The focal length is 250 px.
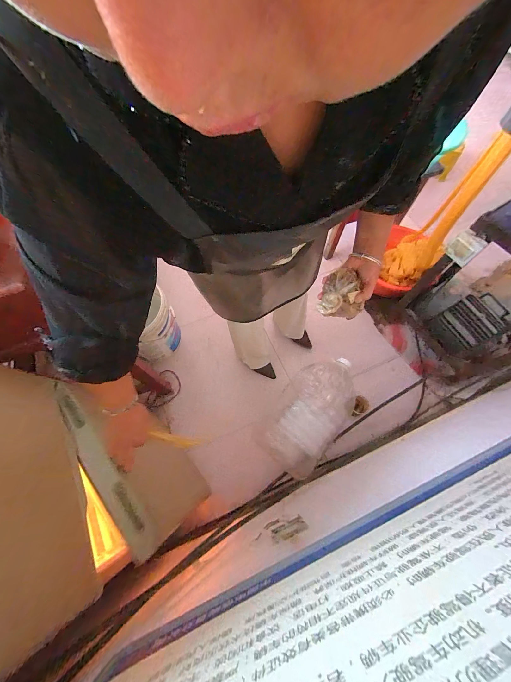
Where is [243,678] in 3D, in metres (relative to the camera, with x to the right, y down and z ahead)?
(-0.010, 0.280, 0.210)

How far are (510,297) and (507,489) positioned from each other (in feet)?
4.80

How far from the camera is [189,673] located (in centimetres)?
24.6

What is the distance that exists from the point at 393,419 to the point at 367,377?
214 millimetres

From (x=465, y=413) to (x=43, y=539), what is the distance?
136.0 cm

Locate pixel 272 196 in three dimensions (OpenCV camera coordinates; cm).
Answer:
(1.6, -13.8, 24.1)

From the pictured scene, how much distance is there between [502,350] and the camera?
100.9 centimetres

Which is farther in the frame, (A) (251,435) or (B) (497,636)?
(A) (251,435)

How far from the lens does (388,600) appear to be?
221 mm

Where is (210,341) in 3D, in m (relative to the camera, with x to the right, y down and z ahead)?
(-0.230, 0.004, 1.289)

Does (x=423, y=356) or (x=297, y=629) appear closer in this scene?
(x=297, y=629)

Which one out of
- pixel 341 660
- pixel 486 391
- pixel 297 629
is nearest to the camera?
pixel 341 660

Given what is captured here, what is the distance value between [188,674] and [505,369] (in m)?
1.33

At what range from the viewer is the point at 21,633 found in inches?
15.18

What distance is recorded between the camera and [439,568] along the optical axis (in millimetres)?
231

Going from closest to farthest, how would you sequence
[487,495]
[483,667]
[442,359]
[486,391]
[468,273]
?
[483,667] < [487,495] < [486,391] < [442,359] < [468,273]

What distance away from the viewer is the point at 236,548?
0.68 meters

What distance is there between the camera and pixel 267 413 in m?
1.14

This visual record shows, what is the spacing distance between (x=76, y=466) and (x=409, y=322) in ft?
4.49

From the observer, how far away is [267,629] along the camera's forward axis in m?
0.25

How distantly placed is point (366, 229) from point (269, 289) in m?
0.31

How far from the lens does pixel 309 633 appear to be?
0.22 metres

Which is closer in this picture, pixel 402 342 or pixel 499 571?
pixel 499 571
